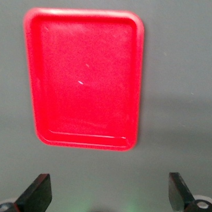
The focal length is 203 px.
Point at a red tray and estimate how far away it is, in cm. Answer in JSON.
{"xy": [85, 79], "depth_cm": 50.1}
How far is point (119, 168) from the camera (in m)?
0.582
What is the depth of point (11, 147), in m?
0.587
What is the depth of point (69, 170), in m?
0.598
